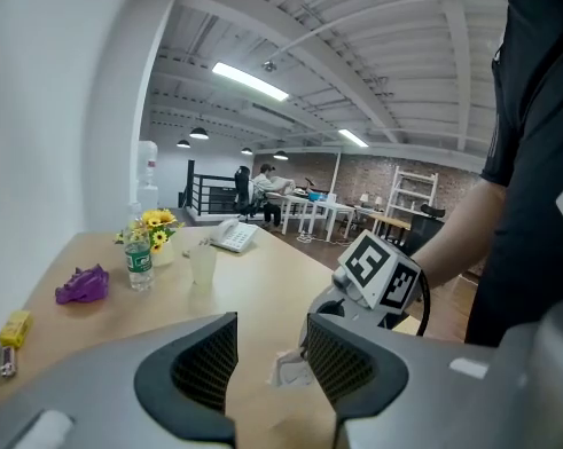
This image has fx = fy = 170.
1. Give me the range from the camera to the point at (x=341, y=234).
4.44 m
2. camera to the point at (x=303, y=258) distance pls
0.76 m
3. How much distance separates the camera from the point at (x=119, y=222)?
0.81 m
